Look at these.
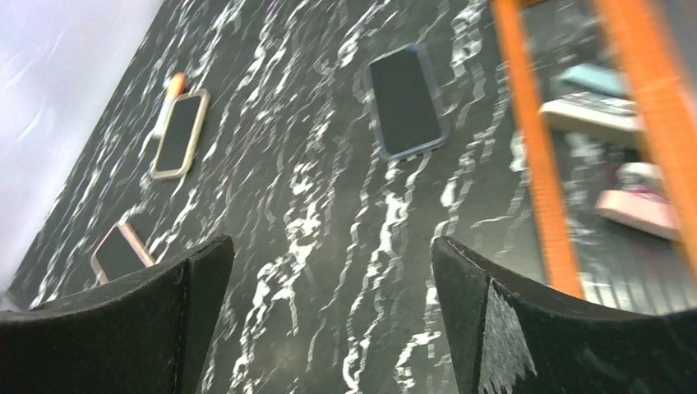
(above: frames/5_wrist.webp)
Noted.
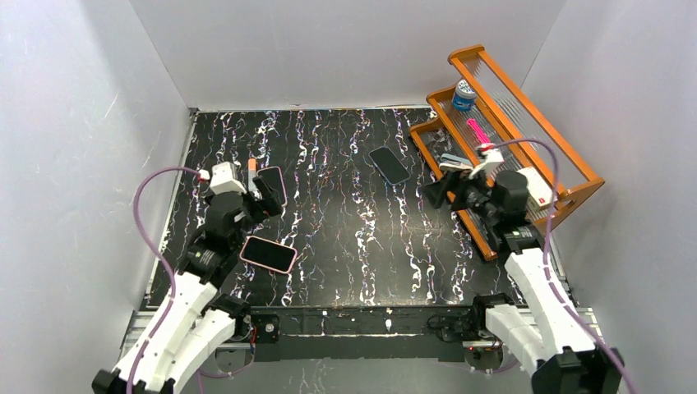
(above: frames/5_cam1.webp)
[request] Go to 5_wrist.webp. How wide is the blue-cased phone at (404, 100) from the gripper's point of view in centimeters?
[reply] 8.4
